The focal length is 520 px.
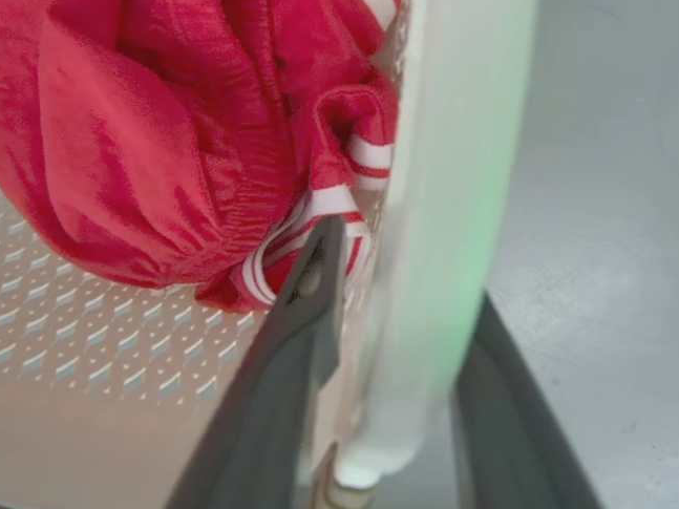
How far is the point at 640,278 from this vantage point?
10.50 inches

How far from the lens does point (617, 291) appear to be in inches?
10.76

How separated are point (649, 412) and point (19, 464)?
31.3 cm

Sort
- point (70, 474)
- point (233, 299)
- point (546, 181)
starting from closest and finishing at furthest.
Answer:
point (70, 474) → point (233, 299) → point (546, 181)

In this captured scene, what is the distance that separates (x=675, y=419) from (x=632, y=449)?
3.2 centimetres

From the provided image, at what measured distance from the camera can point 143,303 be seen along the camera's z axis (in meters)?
0.204

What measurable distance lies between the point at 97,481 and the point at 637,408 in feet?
0.949

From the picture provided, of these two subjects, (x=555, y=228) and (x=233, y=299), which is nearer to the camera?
(x=233, y=299)

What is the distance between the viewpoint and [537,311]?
288 mm

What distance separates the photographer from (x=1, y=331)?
0.195 metres

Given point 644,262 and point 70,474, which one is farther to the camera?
point 644,262

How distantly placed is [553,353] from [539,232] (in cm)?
7.7

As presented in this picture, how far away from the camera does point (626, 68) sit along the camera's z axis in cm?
22.0

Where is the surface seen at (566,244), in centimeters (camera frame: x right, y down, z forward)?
(11.9, -0.6, 26.7)

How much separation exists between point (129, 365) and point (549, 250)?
0.675 feet

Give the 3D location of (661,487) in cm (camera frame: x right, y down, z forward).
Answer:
(19.7, 14.3, 31.6)

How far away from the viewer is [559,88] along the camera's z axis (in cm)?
23.0

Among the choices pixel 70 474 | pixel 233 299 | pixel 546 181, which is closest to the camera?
pixel 70 474

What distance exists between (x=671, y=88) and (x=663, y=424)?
201mm

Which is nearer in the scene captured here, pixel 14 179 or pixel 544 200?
pixel 14 179

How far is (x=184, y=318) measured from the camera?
201mm

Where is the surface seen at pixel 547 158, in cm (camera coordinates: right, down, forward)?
(10.3, -4.8, 24.7)

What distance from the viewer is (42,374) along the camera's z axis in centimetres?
18.3
